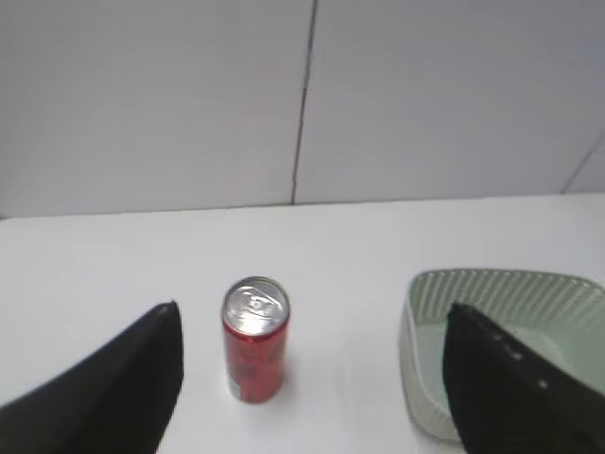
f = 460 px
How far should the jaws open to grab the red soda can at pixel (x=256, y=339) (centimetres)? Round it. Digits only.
5
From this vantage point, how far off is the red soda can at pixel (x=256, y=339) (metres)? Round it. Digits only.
0.36
